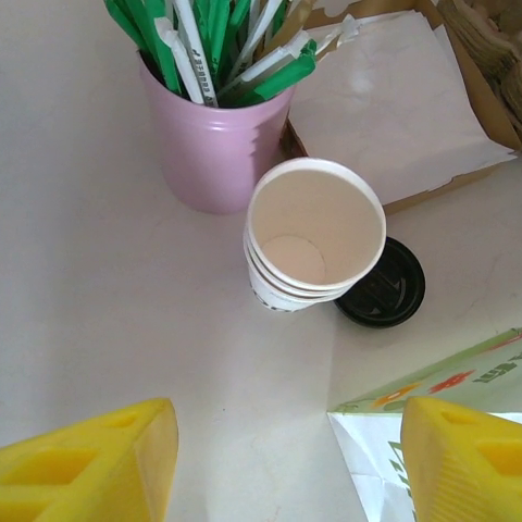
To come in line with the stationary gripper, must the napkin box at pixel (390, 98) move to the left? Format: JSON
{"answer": true}
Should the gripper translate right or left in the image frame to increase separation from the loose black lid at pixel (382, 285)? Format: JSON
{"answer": "left"}
